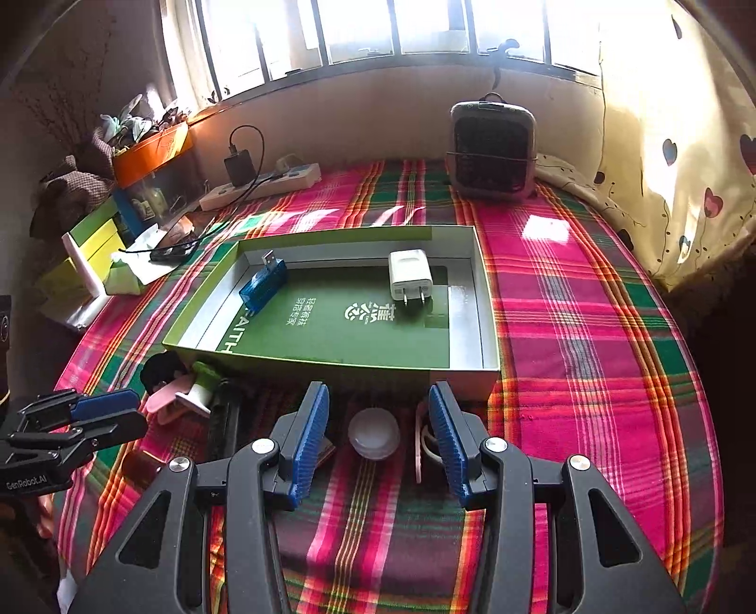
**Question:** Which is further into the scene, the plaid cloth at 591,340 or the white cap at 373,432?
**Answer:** Out of the plaid cloth at 591,340 and the white cap at 373,432, the one further from the camera is the plaid cloth.

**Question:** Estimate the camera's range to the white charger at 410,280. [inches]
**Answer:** In camera coordinates, the white charger at 410,280 has a depth of 8.6 in.

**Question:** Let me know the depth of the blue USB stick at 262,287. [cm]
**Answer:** The z-distance from the camera to the blue USB stick at 262,287 is 24.9 cm.

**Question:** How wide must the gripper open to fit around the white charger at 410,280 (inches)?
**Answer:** A gripper closing on the white charger at 410,280 needs an opening of about 1.3 in.

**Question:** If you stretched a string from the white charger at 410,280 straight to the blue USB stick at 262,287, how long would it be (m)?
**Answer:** distance from the white charger at 410,280 to the blue USB stick at 262,287 is roughly 0.132 m

